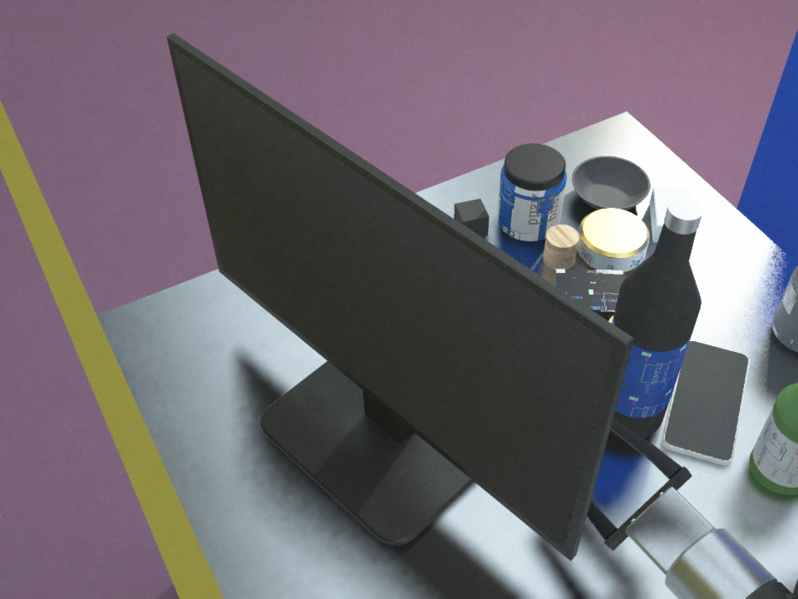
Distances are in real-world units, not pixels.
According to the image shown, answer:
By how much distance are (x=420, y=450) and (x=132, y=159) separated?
5.370ft

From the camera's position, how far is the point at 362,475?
1.003m

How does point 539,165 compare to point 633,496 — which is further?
point 539,165

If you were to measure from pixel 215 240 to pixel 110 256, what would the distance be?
4.039 feet

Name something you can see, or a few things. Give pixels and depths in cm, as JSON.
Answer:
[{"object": "cube", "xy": [473, 216], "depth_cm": 121.4}, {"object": "bowl", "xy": [611, 183], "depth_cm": 129.5}]

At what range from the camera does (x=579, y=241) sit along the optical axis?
120.0 cm

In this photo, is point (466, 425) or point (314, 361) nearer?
point (466, 425)

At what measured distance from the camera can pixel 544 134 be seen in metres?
2.463

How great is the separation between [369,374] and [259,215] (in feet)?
0.615

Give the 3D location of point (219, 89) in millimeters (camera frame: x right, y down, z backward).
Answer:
(-157, -183, -854)

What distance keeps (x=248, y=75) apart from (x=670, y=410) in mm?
1880

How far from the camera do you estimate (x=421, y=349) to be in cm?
85.0

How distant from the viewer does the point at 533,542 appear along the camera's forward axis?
3.156 ft

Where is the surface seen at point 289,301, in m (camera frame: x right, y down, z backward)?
(-0.112, 0.002, -1.004)

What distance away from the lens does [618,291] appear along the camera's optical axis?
114.0cm

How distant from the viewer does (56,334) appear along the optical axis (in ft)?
6.750

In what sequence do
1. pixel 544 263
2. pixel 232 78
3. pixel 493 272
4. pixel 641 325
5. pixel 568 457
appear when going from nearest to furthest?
pixel 493 272
pixel 568 457
pixel 232 78
pixel 641 325
pixel 544 263

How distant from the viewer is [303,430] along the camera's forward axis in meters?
1.040
